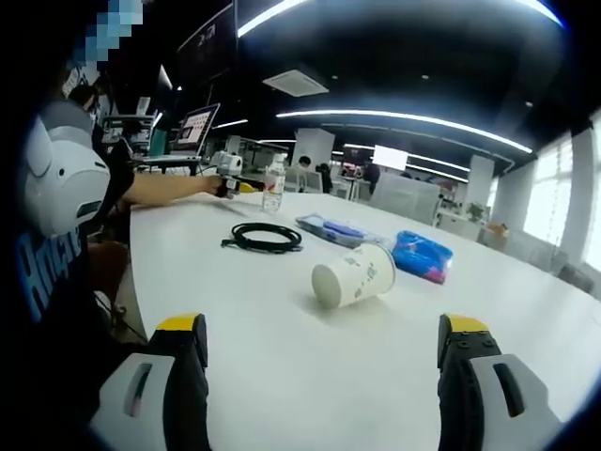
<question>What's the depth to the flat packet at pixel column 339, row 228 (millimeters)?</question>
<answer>approx. 477 mm</answer>
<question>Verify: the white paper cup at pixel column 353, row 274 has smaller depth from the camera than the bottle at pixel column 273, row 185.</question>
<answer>yes</answer>
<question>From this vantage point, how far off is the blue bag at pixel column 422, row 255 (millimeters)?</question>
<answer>approx. 360 mm</answer>
